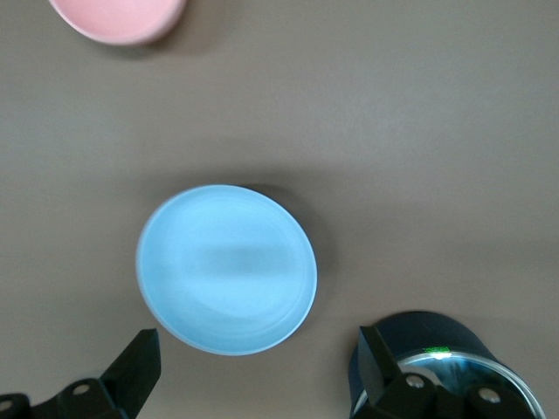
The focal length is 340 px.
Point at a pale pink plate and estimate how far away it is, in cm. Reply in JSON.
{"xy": [115, 22], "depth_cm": 34.1}
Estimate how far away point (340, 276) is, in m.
0.383
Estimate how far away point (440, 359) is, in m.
0.294
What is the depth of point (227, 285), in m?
0.395
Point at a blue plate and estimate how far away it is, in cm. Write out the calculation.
Location: (225, 264)
Endpoints: (137, 270), (316, 270)
Apparent span = 316 - 137 = 179 px
True span ≈ 20.1 cm
Depth = focal length × true span / apparent span = 340 × 20.1 / 179 = 38.2 cm
